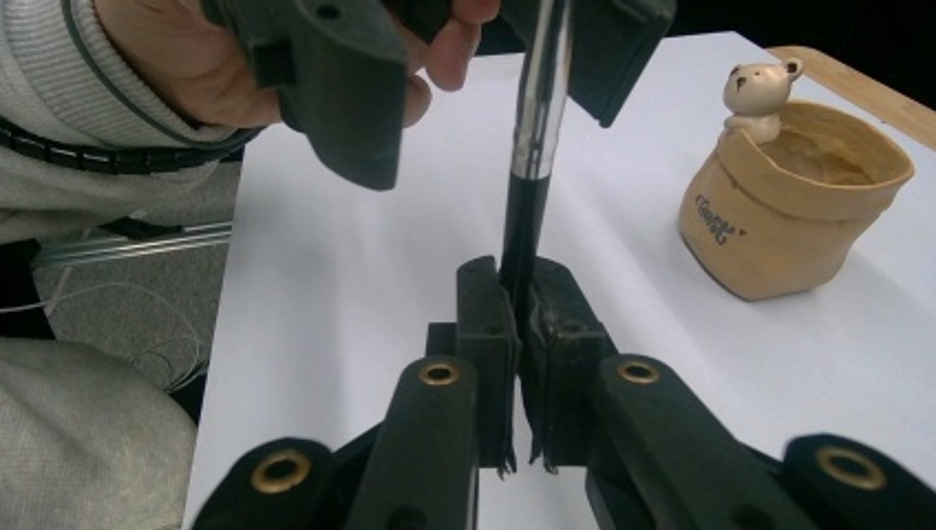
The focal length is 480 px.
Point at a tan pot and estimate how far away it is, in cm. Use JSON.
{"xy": [789, 195], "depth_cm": 20.6}
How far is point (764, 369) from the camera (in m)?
0.224
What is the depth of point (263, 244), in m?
0.285
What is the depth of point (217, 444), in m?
0.200
